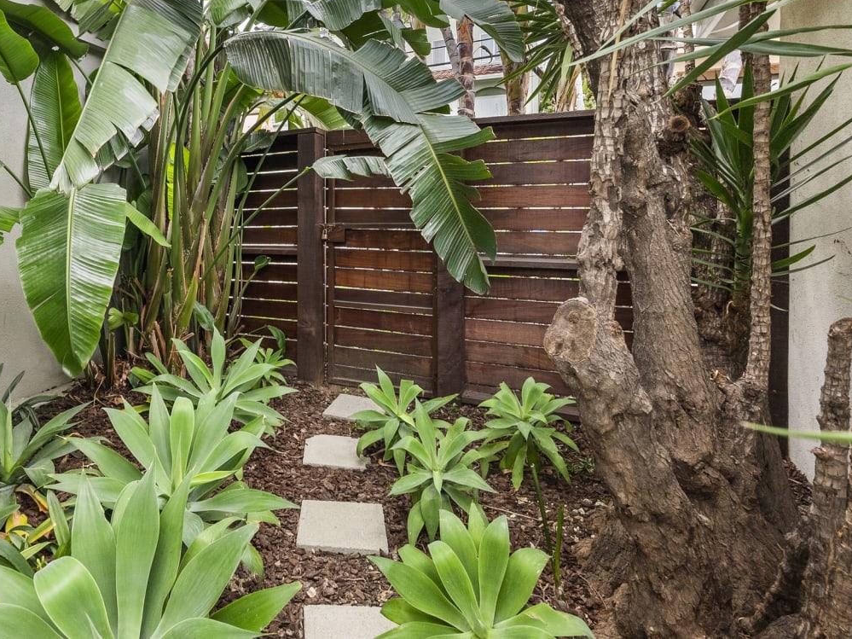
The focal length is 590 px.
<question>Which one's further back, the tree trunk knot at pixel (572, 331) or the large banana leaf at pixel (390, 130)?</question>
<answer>The large banana leaf</answer>
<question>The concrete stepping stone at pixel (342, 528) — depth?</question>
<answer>2.61 m</answer>
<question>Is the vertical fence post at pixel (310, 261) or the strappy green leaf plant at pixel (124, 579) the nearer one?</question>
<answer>The strappy green leaf plant</answer>
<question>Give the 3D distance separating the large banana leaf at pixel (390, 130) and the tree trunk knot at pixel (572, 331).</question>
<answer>1.51 m</answer>
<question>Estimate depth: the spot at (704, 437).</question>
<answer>2.08 m</answer>
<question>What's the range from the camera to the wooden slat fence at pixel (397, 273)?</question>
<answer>4.13 m</answer>
